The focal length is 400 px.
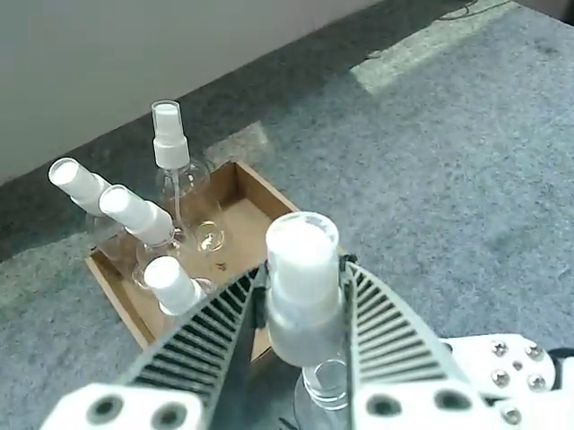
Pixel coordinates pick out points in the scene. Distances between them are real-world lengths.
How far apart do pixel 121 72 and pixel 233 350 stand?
413 mm

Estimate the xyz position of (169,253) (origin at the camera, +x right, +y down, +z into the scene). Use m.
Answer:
(-0.074, 0.025, 0.258)

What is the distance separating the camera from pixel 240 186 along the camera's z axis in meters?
0.39

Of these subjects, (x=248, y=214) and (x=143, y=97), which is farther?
(x=143, y=97)

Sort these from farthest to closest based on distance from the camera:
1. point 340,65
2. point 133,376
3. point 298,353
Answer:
point 340,65 > point 298,353 > point 133,376

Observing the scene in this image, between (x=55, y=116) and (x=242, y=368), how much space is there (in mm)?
410

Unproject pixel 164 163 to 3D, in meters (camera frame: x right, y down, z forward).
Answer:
(-0.082, -0.035, 0.273)

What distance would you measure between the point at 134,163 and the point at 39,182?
0.327 ft

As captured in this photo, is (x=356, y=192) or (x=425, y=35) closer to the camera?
(x=356, y=192)

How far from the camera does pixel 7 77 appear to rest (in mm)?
367

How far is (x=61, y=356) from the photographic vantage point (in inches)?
12.37

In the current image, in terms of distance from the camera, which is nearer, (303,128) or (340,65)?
(303,128)

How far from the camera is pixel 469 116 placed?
0.44m

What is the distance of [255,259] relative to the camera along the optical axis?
35.2 centimetres

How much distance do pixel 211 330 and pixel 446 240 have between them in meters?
0.30

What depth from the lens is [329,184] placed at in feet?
1.30

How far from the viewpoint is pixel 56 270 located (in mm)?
360

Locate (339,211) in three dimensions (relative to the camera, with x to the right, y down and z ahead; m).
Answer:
(0.049, -0.003, 0.376)

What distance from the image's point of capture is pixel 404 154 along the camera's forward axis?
41.3 cm

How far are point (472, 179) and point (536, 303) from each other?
0.13 metres

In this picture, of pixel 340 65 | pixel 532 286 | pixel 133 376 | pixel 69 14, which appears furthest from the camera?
pixel 340 65

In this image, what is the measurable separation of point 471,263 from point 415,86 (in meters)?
0.23

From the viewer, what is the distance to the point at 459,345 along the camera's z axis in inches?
5.49
